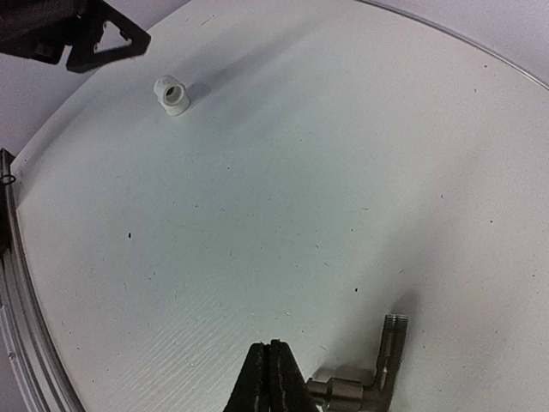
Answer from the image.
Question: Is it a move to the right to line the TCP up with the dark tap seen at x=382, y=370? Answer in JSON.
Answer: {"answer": true}

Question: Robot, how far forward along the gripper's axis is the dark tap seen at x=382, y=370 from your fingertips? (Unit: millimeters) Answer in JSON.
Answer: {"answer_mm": 54}

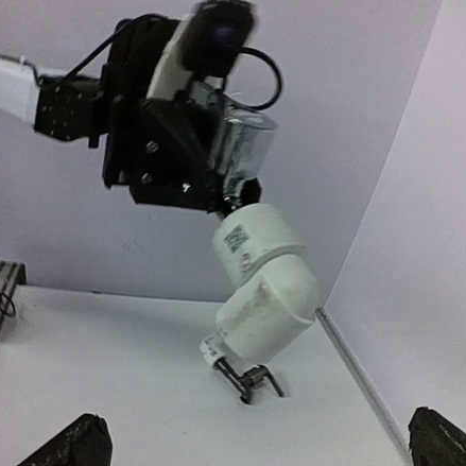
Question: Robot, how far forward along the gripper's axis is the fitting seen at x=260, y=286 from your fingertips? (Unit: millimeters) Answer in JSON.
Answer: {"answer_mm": 63}

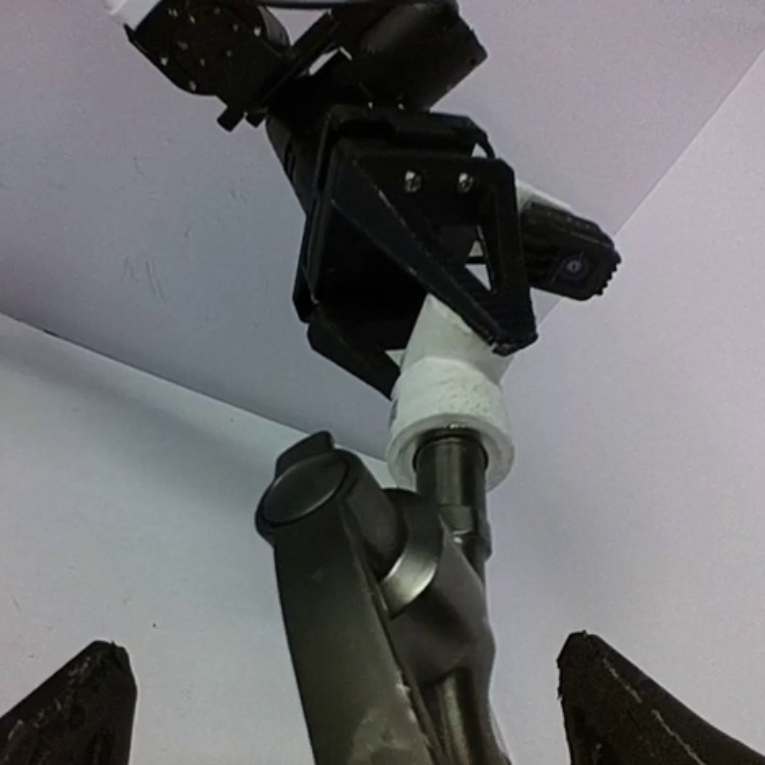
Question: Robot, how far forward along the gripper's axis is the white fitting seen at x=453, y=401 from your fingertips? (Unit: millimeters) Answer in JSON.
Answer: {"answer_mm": 75}

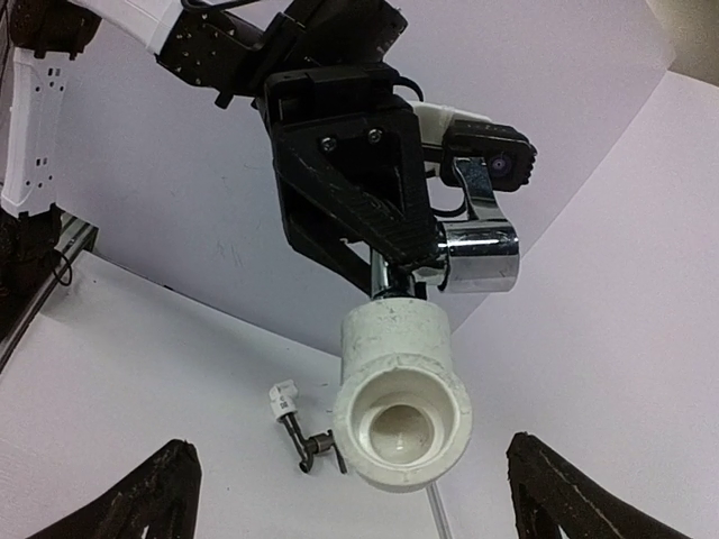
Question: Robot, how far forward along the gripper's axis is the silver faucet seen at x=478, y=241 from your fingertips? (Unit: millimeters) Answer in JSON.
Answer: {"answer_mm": 67}

